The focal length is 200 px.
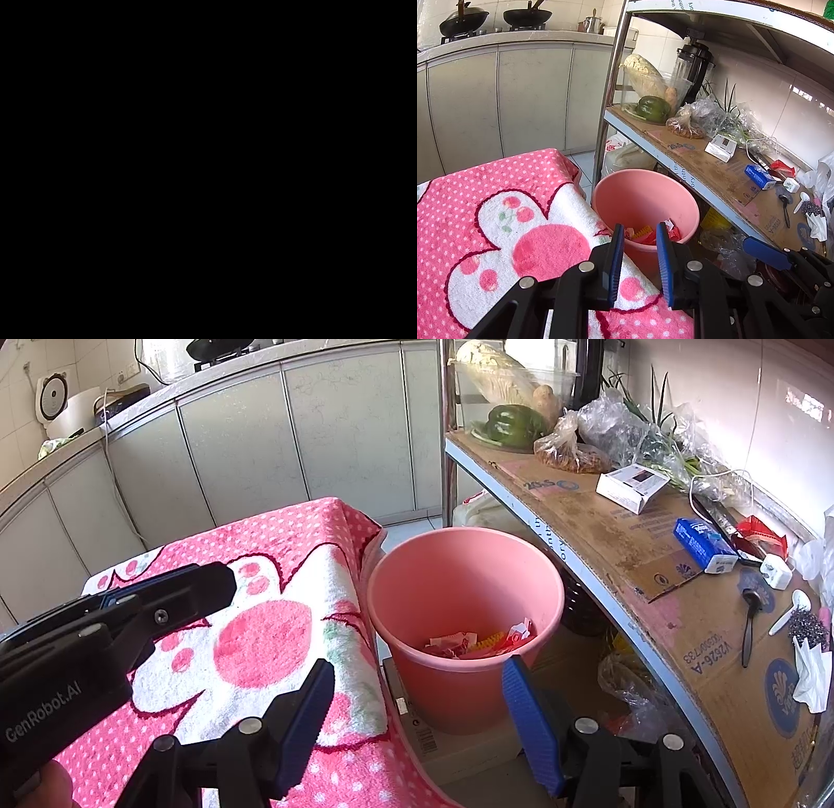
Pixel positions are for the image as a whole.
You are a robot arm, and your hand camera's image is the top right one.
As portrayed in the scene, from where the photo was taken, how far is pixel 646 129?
1.817 feet

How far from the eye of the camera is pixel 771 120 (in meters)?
0.551

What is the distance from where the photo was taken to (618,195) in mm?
486

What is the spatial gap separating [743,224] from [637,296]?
26.1 centimetres

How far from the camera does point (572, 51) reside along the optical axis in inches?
34.76

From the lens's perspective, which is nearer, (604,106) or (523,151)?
(604,106)

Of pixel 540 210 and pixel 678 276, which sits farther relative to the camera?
pixel 540 210

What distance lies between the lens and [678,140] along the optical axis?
519mm

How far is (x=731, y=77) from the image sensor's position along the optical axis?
0.641 m

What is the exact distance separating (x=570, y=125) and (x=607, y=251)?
1153mm

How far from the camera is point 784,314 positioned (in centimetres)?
3.7

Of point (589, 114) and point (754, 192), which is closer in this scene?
point (754, 192)

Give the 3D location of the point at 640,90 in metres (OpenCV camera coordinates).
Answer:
(0.046, -0.256, 0.601)

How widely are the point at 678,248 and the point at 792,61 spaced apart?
0.740m

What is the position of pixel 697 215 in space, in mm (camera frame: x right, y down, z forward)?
(146, 96, 381)

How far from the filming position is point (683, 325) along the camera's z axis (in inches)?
6.55

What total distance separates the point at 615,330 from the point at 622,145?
0.904m
